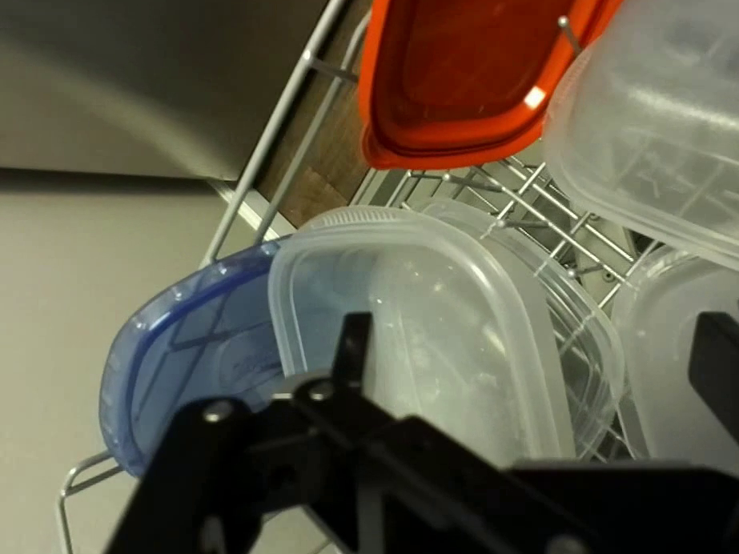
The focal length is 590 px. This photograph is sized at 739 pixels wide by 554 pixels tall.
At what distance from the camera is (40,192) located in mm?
835

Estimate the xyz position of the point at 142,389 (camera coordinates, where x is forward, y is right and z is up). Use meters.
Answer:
(0.318, -0.117, -0.059)

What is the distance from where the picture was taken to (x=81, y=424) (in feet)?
1.925

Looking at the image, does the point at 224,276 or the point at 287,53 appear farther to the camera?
the point at 287,53

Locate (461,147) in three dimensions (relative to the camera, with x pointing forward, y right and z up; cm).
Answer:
(32.5, 5.2, 7.2)

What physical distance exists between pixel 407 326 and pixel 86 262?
0.583 m

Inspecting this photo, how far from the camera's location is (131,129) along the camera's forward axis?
34.50 inches

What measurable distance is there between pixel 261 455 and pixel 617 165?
19.4 cm

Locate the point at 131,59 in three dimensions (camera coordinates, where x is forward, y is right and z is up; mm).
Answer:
(799, -306, 283)

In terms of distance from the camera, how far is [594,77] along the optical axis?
0.805ft

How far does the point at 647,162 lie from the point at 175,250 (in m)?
0.767

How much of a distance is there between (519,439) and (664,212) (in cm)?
13.3

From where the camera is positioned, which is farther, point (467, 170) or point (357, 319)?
point (467, 170)

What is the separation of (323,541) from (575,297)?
0.909 ft

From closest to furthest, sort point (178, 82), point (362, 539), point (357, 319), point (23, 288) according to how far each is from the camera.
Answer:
point (362, 539) < point (357, 319) < point (23, 288) < point (178, 82)

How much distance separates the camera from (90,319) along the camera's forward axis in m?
0.699

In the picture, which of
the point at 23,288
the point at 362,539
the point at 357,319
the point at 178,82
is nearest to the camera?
the point at 362,539

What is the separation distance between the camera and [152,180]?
1.008 m

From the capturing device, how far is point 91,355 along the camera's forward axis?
65.9cm

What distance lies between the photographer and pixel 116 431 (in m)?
0.318

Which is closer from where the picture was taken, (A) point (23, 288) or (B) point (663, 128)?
(B) point (663, 128)

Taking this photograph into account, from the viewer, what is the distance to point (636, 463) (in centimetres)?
9.4

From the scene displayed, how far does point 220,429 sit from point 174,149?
927mm
